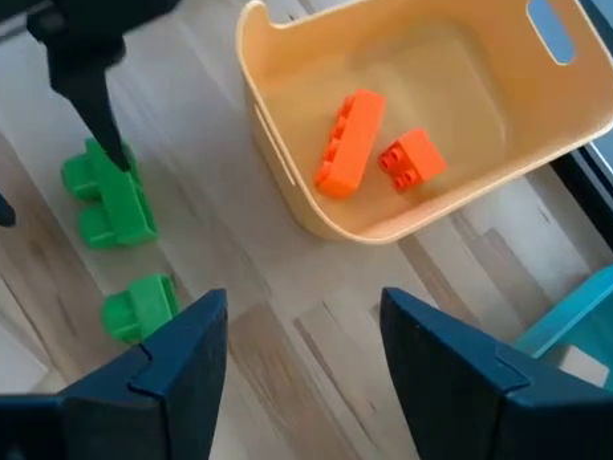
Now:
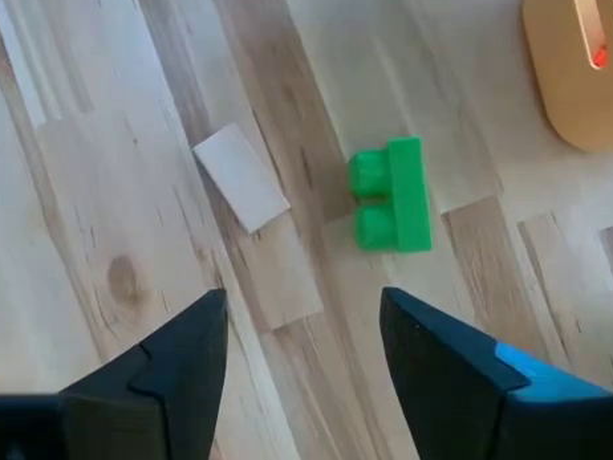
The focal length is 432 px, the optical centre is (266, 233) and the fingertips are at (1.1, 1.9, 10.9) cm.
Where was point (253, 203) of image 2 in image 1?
[5, 375]
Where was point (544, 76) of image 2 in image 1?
[278, 181]
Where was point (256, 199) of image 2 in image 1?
[10, 372]
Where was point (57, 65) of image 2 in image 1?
out of view
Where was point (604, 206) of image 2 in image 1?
[369, 282]
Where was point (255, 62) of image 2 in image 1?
out of view
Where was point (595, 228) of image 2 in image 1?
[365, 307]
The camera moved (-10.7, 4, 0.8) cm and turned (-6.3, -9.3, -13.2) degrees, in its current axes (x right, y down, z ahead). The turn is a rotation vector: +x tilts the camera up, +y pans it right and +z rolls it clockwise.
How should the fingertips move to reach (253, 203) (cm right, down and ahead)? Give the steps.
Same point in image 1: (5, 375)
Lens distortion: small
Corrected for the turn = (5, 375) rotated by (6.3, 9.3, 13.2) degrees = (80, 266)
Shift in x = 80 − 253 = -173 px
Pixels from centre = 80 − 266 = -186 px
Depth = (focal length × move right − pixels from centre × move ahead) / shift = (432 × (-10.7) − (-186) × 0.8) / (-173) = (-4622.4 − (-148.8)) / (-173) = -4473.6 / (-173) = 25.9 cm
Right of the camera = (x − centre x) × depth / focal length = (253 − 266) × 25.9 / 432 = -0.8 cm
Down from the camera = (y − centre y) × depth / focal length = (203 − 233) × 25.9 / 432 = -1.8 cm
Offset = (right, down, depth) − fingertips = (-0.8, -1.8, 25.9) − (1.1, 1.9, 10.9) = (-1.9, -3.7, 15.0) cm
Would closing now pinch that exact spot? no
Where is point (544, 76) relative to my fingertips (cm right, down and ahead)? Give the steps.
Same point in image 1: (278, 181)
Lens distortion: small
Corrected for the turn = (278, 181) rotated by (6.3, 9.3, 13.2) degrees = (367, 143)
Shift in x = 367 − 544 = -177 px
Pixels from centre = 367 − 266 = 101 px
Depth = (focal length × move right − pixels from centre × move ahead) / shift = (432 × (-10.7) − 101 × 0.8) / (-177) = (-4622.4 − 80.8) / (-177) = -4703.2 / (-177) = 26.6 cm
Right of the camera ≈ 17.3 cm
Down from the camera ≈ -9.8 cm
Offset = (right, down, depth) − fingertips = (17.3, -9.8, 26.6) − (1.1, 1.9, 10.9) = (16.2, -11.7, 15.7) cm
Would closing now pinch that exact spot? no
